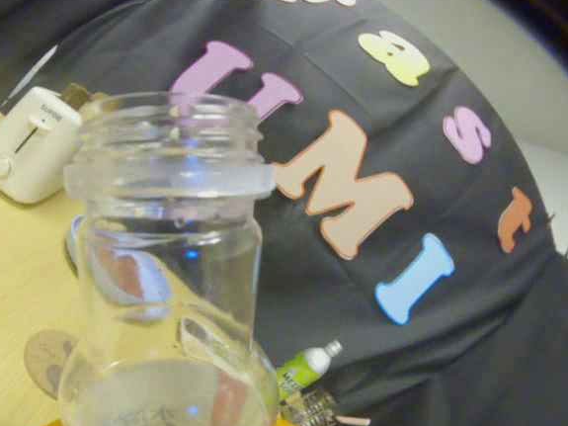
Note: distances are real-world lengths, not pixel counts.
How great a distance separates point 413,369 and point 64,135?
3.329ft

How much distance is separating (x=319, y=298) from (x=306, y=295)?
0.036m

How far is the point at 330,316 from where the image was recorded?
0.822m

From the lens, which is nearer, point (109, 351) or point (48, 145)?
point (109, 351)

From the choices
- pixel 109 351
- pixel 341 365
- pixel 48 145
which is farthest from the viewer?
pixel 341 365

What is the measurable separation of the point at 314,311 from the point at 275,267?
0.568 ft

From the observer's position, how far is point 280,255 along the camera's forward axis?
81.9cm

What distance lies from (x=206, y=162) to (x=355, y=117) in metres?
0.883

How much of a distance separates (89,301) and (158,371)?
26 millimetres

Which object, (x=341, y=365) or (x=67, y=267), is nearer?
(x=67, y=267)

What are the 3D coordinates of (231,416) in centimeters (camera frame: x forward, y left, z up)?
(6.7, 1.0, -5.9)

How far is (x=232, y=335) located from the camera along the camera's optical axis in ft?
0.237

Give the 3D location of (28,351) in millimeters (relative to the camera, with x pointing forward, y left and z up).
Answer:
(172, 197, -120)

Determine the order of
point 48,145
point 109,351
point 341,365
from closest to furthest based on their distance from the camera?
point 109,351
point 48,145
point 341,365

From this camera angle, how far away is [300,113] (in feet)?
2.782

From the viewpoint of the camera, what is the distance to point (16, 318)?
192 millimetres

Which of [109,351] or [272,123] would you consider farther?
[272,123]

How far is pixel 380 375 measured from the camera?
2.590 ft

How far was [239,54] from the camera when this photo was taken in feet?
2.785

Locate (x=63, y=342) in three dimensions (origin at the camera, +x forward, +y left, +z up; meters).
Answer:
(0.216, 0.193, -0.129)

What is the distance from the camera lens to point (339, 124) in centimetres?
85.5

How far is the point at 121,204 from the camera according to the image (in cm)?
5.9

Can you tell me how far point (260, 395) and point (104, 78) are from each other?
0.997 meters
